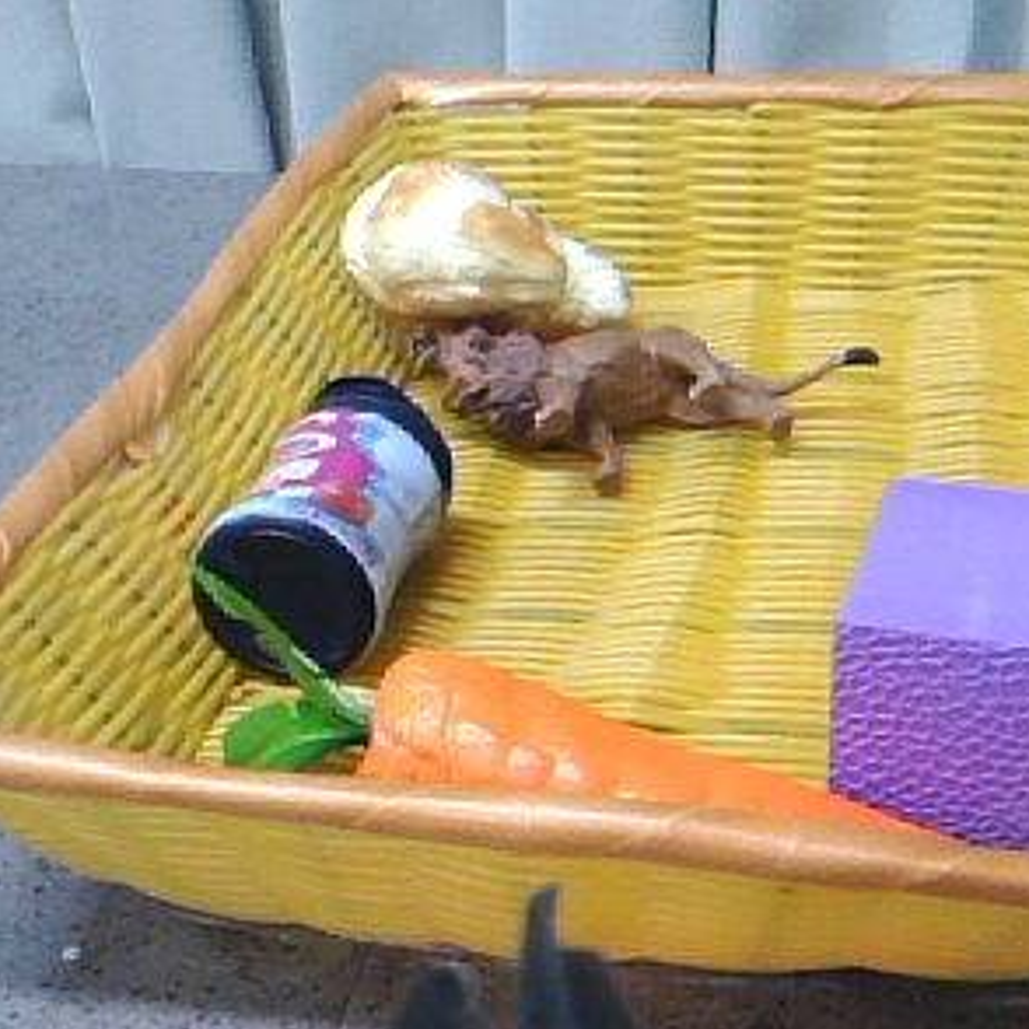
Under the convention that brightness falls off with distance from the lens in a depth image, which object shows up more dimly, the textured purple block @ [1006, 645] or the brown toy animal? The brown toy animal
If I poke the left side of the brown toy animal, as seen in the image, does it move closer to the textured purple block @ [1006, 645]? Yes
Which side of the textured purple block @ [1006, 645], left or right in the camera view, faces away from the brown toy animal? Right
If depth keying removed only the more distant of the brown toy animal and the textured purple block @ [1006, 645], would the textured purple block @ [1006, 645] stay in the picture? Yes
